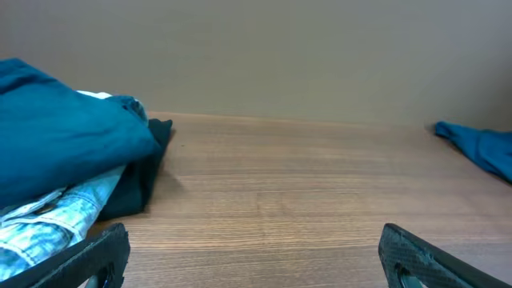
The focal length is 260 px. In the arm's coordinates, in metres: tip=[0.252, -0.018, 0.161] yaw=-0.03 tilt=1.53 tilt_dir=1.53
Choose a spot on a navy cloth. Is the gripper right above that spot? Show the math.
Navy cloth: pixel (72, 135)
Spot straight below the gripper: below the image
Gap right in the image ≈ -0.190 m
Gap up in the image ≈ 0.181 m
Image right, in the arm's axes = (cos(yaw), sin(yaw)) = (cos(-0.03), sin(-0.03)) = (1.000, -0.030)
Image up, in the arm's axes = (-sin(yaw), cos(yaw)) = (0.030, 1.000)
Move = gap right × image right + gap up × image up = -0.190 × (1.000, -0.030) + 0.181 × (0.030, 1.000) = (-0.185, 0.187) m
New position = tip + move = (0.252, -0.018) + (-0.185, 0.187) = (0.067, 0.169) m
Distance to move = √((-0.185)² + 0.187²) = 0.263 m
Lined up (within 0.02 m)? 0.263 ≥ 0.02, so no
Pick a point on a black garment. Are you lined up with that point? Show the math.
Black garment: pixel (130, 196)
Spot straight below the gripper: below the image
Gap right in the image ≈ -0.132 m
Gap up in the image ≈ 0.177 m
Image right, in the arm's axes = (cos(yaw), sin(yaw)) = (cos(-0.03), sin(-0.03)) = (1.000, -0.030)
Image up, in the arm's axes = (-sin(yaw), cos(yaw)) = (0.030, 1.000)
Move = gap right × image right + gap up × image up = -0.132 × (1.000, -0.030) + 0.177 × (0.030, 1.000) = (-0.127, 0.181) m
New position = tip + move = (0.252, -0.018) + (-0.127, 0.181) = (0.125, 0.163) m
Distance to move = √((-0.127)² + 0.181²) = 0.221 m
Lined up (within 0.02 m)? 0.221 ≥ 0.02, so no
